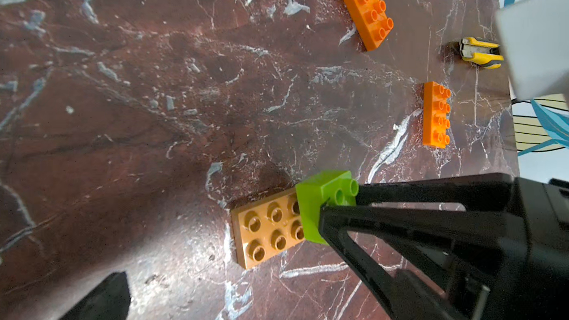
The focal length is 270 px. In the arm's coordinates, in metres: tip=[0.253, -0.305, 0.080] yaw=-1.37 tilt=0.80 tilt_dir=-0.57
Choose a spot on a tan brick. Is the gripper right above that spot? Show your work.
Tan brick: at (264, 228)
Where the gripper would land: (189, 234)
Offset right in the image: about 0.042 m
Offset up in the image: about 0.000 m
Image right, in the arm's axes = (cos(yaw), sin(yaw)) = (cos(-1.37), sin(-1.37)) = (0.199, -0.980)
Image up, in the arm's axes = (-sin(yaw), cos(yaw)) = (0.980, 0.199)
Move = offset right * image right + offset up * image up = 0.042 * (0.199, -0.980) + 0.000 * (0.980, 0.199) = (0.008, -0.041) m
Goal = tip + move = (0.253, -0.305) + (0.008, -0.041) = (0.261, -0.346) m
Distance to move = sqrt(0.008^2 + (-0.041)^2) = 0.042 m
Lined up (within 0.02 m)? 0.042 >= 0.02, so no
